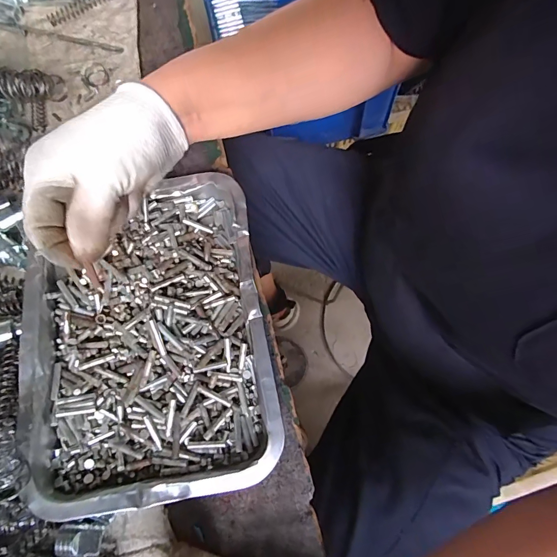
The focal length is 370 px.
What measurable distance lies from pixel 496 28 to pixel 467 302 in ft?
0.537

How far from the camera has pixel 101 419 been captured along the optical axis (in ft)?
0.864

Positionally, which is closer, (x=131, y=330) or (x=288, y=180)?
(x=131, y=330)

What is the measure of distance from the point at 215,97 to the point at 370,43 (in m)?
0.138

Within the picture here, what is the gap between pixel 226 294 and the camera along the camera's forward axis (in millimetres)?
292

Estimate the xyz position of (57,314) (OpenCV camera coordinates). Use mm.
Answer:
(-179, 29, 287)

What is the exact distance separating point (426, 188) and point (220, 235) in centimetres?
16.8

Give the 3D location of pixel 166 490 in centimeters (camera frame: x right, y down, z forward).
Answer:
(-7.5, 14.2, 23.7)

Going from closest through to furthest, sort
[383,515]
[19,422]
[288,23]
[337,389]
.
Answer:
[19,422] < [288,23] < [383,515] < [337,389]

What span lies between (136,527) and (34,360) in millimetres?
143

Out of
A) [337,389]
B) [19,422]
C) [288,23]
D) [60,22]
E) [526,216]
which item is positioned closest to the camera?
[526,216]

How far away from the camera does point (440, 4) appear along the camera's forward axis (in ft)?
0.853

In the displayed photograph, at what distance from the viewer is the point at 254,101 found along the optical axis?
282mm

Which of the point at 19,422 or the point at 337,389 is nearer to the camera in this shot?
the point at 19,422

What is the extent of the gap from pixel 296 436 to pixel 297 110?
0.867ft

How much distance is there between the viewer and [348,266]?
50.7 cm

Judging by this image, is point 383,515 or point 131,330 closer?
point 131,330

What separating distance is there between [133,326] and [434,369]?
0.298 meters

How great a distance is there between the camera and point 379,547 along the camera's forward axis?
12.90 inches

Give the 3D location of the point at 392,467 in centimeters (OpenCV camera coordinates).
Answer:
(11.4, 18.9, 36.3)

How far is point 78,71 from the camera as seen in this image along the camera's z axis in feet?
1.287

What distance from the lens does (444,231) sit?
0.846ft

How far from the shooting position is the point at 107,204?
0.211 m
